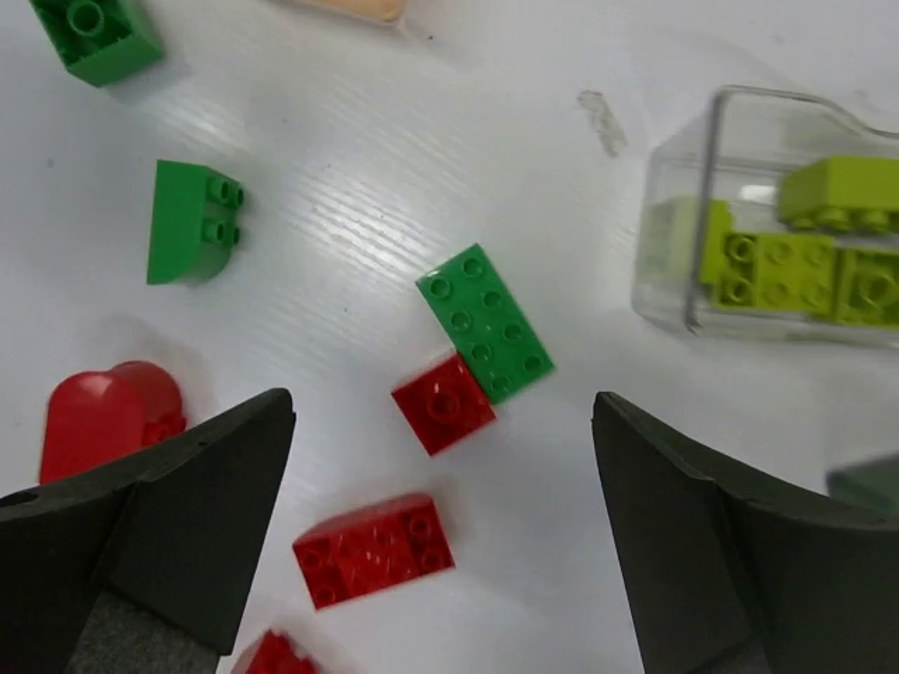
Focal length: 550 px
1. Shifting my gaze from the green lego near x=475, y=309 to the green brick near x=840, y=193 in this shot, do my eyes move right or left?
Right
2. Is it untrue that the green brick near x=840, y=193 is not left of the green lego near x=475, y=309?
No
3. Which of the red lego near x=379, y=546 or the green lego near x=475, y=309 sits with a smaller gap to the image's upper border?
The green lego
